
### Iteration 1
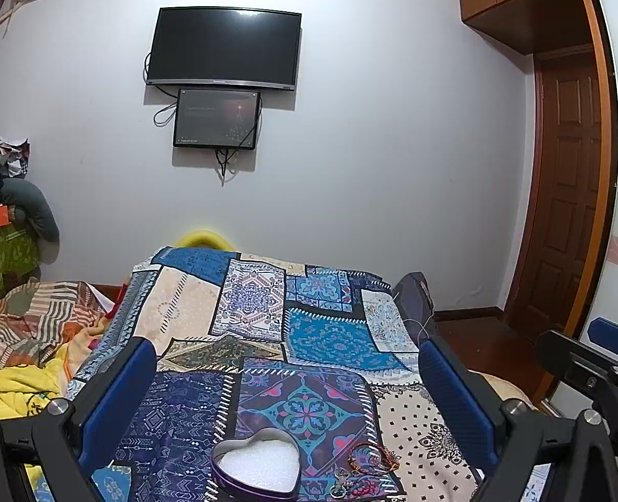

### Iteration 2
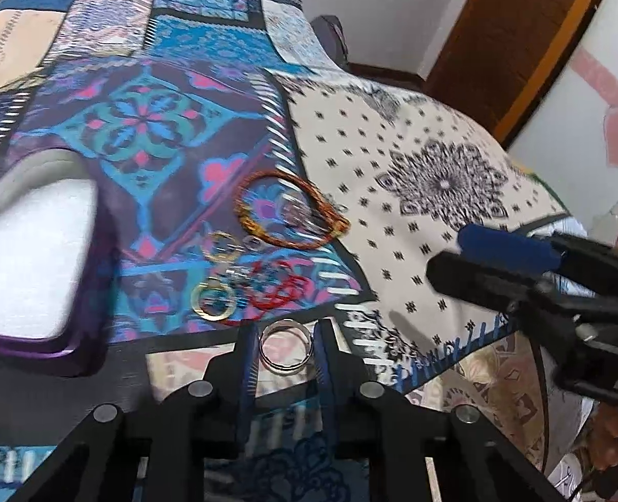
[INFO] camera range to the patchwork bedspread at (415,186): 9 inches
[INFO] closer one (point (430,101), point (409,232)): Point (409,232)
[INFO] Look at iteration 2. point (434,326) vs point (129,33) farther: Point (129,33)
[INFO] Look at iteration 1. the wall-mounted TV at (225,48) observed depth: 49 inches
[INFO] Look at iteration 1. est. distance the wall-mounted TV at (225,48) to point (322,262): 48 inches
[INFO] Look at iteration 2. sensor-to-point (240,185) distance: 7 inches
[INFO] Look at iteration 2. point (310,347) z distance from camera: 5 inches
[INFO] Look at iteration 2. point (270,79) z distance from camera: 9 inches
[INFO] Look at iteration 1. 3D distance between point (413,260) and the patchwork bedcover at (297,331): 51 inches
